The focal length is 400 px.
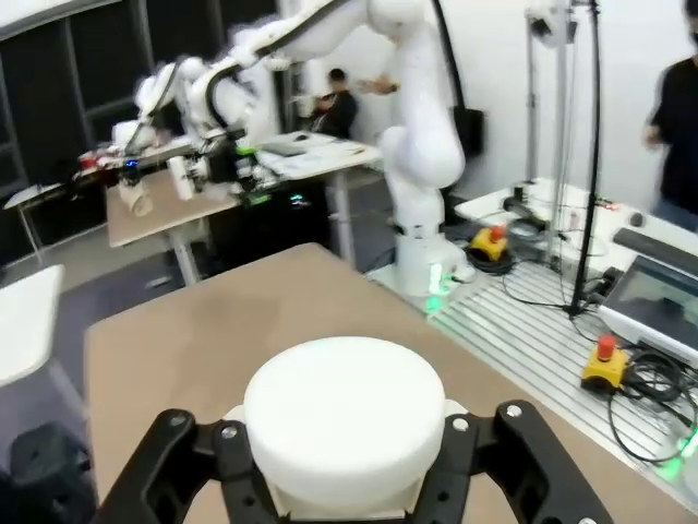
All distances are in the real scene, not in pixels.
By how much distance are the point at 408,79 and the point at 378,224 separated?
2.529 metres

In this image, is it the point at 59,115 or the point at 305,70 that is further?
the point at 305,70

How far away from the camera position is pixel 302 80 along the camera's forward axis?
14.756 ft

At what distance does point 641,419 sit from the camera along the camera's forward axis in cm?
54.8

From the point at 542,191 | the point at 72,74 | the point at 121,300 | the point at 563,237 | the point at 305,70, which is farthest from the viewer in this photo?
the point at 305,70

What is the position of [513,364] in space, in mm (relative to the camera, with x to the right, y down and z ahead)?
(335, 191, 735)

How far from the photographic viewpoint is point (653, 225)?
1078 mm

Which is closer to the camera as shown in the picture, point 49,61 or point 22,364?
point 22,364

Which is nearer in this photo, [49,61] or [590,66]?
[590,66]

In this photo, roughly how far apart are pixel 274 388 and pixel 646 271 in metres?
1.105

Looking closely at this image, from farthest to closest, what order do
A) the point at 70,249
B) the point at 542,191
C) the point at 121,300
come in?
the point at 70,249, the point at 121,300, the point at 542,191

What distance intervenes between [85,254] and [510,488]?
4360 millimetres

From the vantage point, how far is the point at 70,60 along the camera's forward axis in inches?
116.71

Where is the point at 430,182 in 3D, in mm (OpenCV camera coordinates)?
(170, -177, 784)

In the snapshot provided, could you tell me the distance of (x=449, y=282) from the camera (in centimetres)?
94.6

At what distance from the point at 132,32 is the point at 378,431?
4659 millimetres

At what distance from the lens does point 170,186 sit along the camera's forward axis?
2110mm

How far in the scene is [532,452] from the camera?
86 millimetres

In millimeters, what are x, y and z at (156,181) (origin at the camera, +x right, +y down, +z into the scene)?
(-1214, -557, 2274)

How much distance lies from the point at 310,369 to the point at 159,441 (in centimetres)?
4.8

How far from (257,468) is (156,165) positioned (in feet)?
13.155

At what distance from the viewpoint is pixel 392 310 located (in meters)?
0.712

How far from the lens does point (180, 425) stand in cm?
10.1
